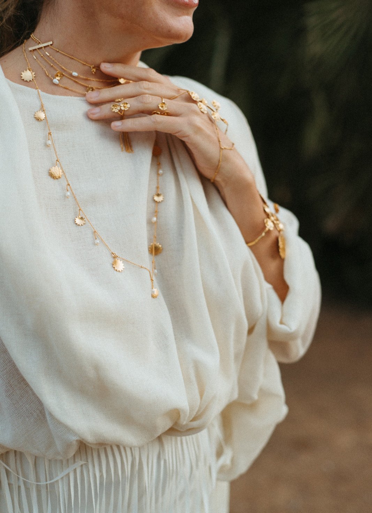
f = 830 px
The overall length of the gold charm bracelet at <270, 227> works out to 0.081 meters.
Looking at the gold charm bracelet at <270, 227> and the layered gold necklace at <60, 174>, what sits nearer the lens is the layered gold necklace.
